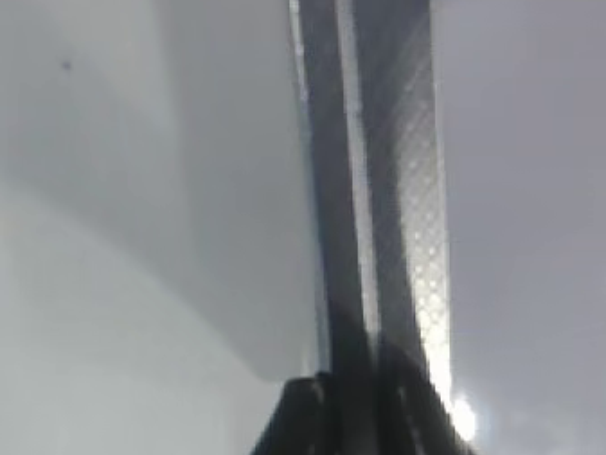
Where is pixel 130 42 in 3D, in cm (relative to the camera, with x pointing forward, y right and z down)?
(10.6, -2.0, -2.2)

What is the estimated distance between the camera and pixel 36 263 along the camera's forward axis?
0.117 m

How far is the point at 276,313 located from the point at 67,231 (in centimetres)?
3.0

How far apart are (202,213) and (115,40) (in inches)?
0.97

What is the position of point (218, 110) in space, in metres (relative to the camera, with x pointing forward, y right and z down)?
(0.105, -0.010, -0.014)

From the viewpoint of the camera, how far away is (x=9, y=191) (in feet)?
0.369

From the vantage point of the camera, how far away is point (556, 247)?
0.399ft

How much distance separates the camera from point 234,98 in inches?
4.09

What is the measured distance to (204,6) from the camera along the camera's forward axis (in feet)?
0.320

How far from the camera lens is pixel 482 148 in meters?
0.114

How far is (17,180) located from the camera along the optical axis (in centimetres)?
11.2

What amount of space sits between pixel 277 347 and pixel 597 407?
1.87 inches

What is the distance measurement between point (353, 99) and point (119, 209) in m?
0.034

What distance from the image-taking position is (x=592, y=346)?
0.413 feet

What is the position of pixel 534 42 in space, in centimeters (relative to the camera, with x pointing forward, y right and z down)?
(10.5, 2.8, -2.2)

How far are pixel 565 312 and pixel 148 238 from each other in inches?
2.34

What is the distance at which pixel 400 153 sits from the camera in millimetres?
114

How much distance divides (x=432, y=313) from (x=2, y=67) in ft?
0.212
